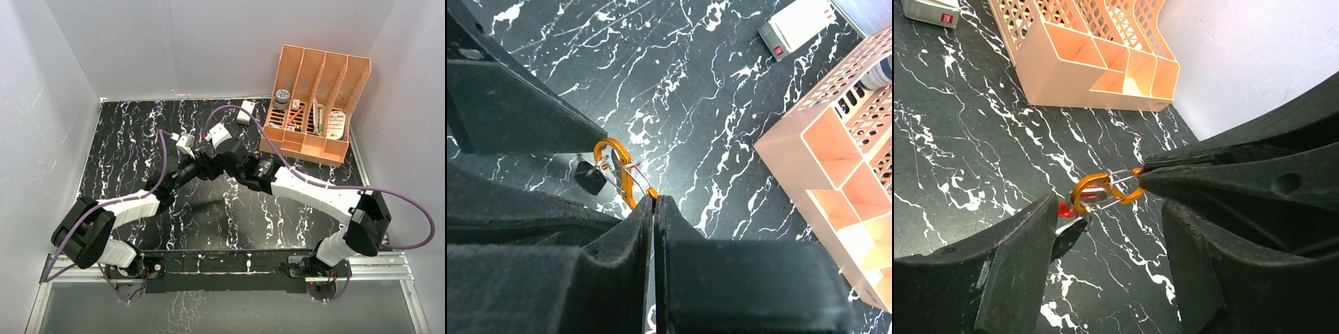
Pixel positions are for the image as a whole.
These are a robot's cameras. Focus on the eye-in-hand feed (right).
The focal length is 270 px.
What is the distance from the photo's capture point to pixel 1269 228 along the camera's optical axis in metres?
0.11

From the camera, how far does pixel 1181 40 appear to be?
0.64 m

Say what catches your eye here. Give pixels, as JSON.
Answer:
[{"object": "keyring", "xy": [1083, 185]}]

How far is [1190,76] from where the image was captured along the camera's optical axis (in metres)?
0.66

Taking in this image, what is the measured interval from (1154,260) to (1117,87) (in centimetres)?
28.9

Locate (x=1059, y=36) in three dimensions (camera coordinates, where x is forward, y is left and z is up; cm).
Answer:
(36.8, 7.1, 18.0)

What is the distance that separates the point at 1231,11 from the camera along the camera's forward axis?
56.4 centimetres

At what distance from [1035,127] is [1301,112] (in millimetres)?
318

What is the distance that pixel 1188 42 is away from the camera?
0.63 m

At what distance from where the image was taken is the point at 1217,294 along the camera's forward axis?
7.0cm

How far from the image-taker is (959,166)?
28.0 cm

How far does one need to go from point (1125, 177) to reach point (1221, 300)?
364mm

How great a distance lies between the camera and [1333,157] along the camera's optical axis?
8.4 centimetres

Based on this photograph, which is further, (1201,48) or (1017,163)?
(1201,48)

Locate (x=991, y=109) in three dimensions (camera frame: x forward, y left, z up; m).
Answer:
(0.336, 0.149, 0.073)

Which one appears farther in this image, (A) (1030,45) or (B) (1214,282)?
(A) (1030,45)

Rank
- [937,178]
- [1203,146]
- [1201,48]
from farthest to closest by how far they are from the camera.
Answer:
[1201,48] → [937,178] → [1203,146]

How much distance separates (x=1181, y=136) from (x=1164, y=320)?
39.0 cm
